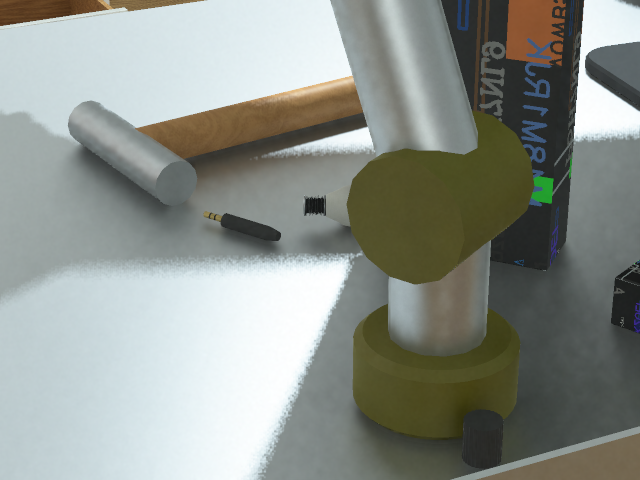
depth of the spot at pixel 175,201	0.894 meters
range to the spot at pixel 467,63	0.791 meters
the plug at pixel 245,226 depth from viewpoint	0.857 meters
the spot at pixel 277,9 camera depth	1.205 meters
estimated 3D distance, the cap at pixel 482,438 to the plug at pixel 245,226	0.243 meters
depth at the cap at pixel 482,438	0.657 meters
